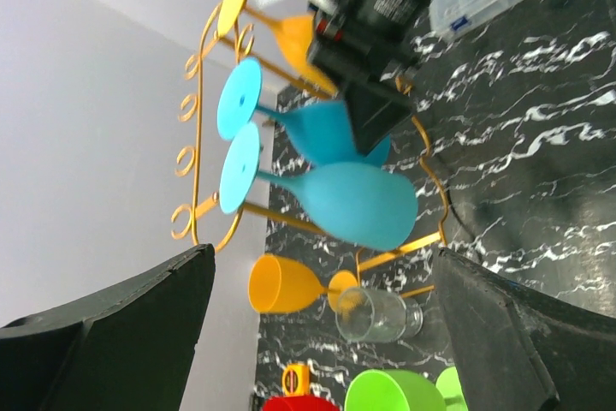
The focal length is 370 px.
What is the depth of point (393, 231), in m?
0.34
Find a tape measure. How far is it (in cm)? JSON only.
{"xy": [295, 377], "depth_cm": 66.1}
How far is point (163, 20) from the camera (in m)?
0.77
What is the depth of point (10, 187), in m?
0.58
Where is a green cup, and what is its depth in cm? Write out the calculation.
Position in the image: (368, 394)
Opposite edges: (347, 390), (438, 390)
Size in the image = 438 − 347 = 91 px
Actual size ≈ 9.2 cm
Depth = focal length × actual size / size in the image = 370 × 9.2 / 91 = 37.4 cm
